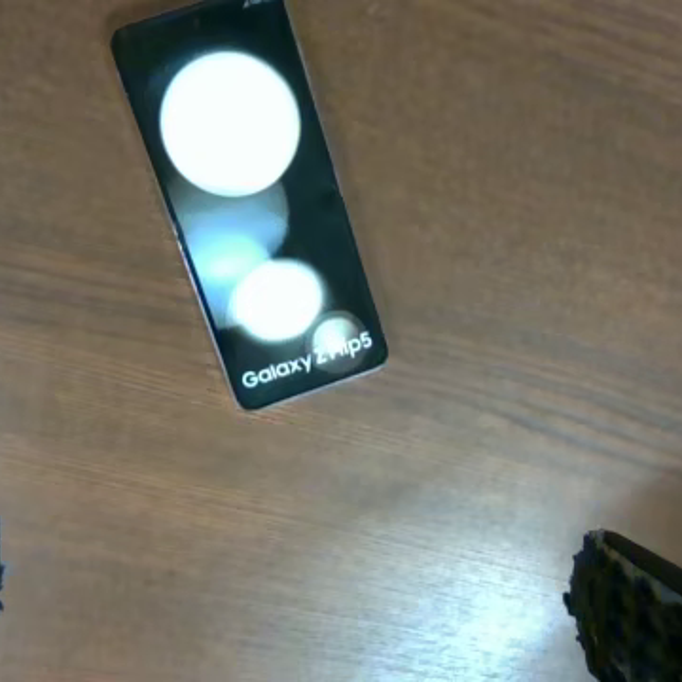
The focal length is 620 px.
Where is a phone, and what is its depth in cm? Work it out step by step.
Position in the image: (207, 57)
Opposite edges: (173, 223), (335, 169)
Span in the image = sqrt((335 - 173)**2 + (223 - 169)**2) = 171 px
True span ~ 7.1 cm
Distance from the camera = focal length * true span / span in the image = 620 * 7.1 / 171 = 25.7 cm
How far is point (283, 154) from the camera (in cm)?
25.3
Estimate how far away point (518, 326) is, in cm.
28.6
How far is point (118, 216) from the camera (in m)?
0.258
